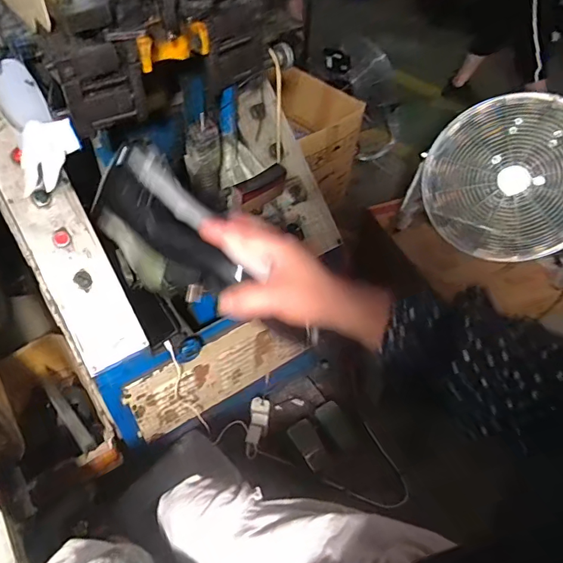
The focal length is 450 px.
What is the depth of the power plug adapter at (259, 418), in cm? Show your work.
Edges: (261, 397), (255, 444)
Real size: about 13.6 cm
Size in the image = sqrt((261 - 255)^2 + (444 - 397)^2) = 47 px
Depth = focal length * real size / size in the image = 450 * 13.6 / 47 = 130.2 cm
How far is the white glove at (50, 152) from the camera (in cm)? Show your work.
Edges: (50, 121), (50, 193)
Real size: about 11.7 cm
Size in the image = 193 - 121 = 72 px
Depth = focal length * real size / size in the image = 450 * 11.7 / 72 = 73.1 cm
